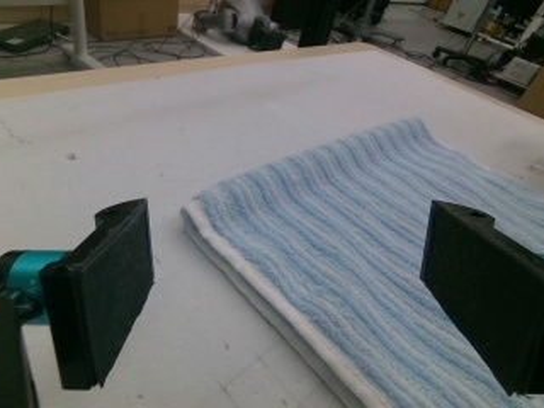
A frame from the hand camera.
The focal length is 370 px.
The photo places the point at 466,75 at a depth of 3.100m.
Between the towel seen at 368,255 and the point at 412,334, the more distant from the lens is the towel seen at 368,255.
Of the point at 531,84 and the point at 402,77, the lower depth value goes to the point at 402,77.
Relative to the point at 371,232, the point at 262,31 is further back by 2.045m.
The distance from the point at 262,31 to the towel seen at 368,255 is 2.343m.
